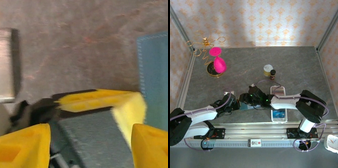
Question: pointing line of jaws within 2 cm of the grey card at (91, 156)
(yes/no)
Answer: no

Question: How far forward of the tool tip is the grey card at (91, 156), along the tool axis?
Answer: about 1.4 cm

